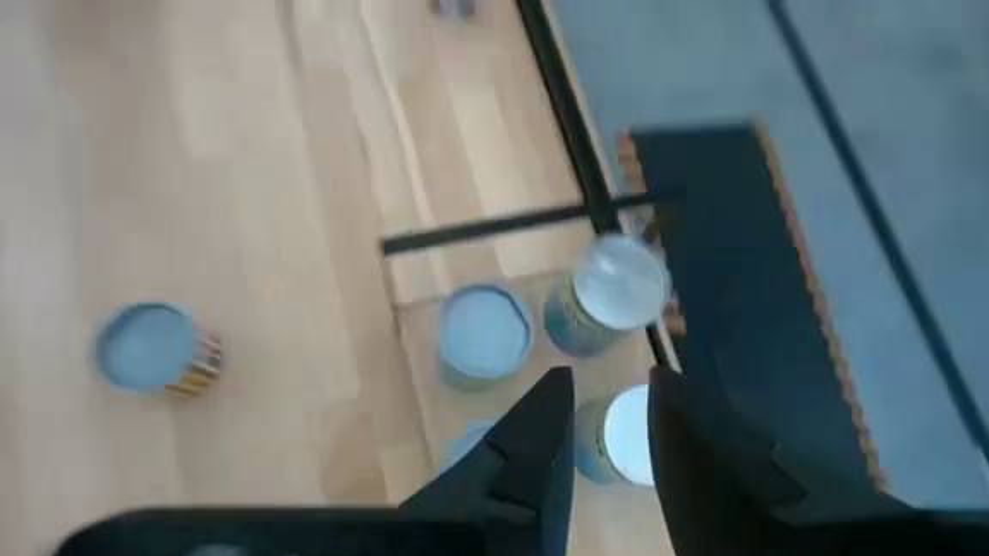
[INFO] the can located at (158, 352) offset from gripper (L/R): Left 11.3 in.
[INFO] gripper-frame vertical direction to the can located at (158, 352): Down.
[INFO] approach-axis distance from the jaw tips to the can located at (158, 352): 10.1 in.
